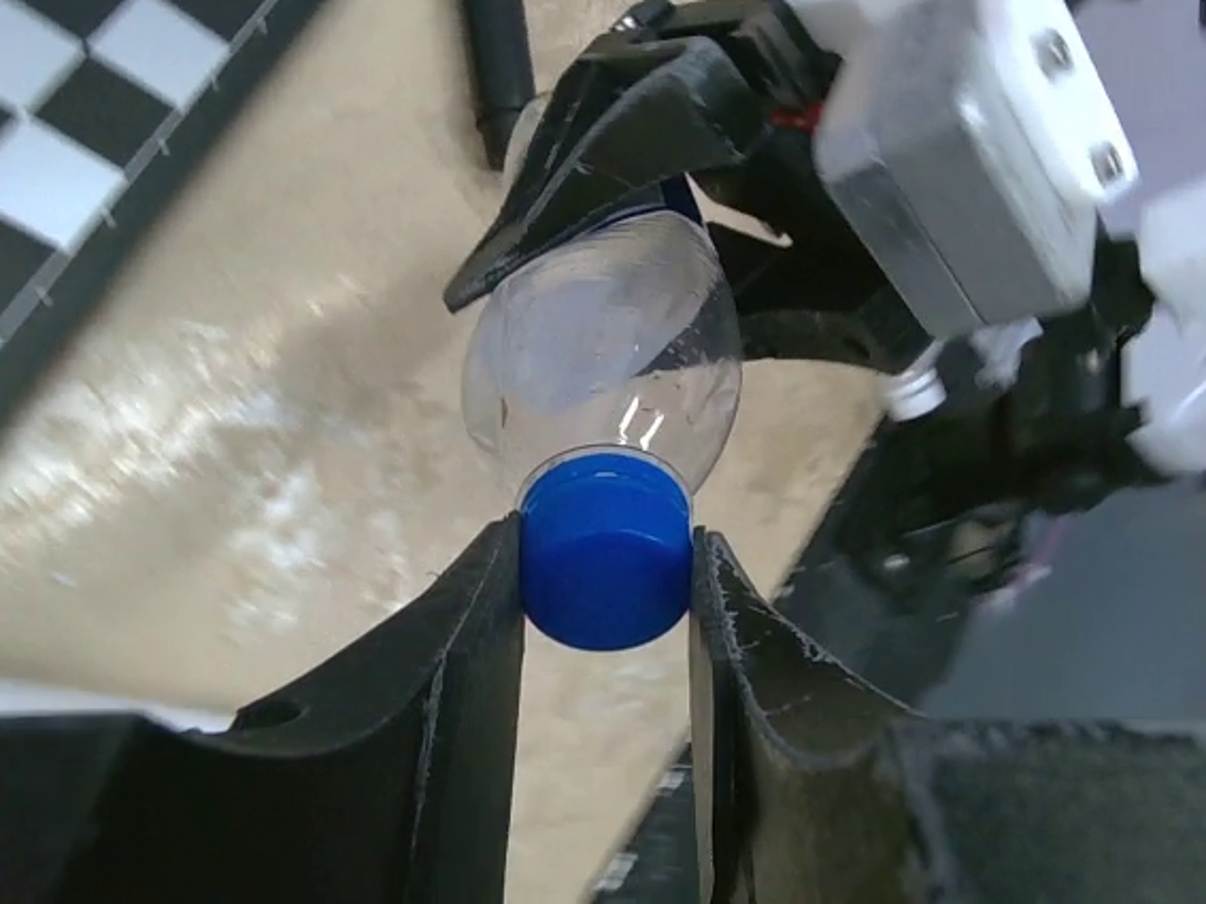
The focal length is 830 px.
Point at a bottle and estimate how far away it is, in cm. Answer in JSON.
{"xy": [603, 366], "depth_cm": 16.9}
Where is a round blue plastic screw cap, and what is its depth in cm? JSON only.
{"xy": [607, 547], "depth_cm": 13.3}
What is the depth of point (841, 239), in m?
0.186
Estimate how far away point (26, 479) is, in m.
0.278
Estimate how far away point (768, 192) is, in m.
0.185
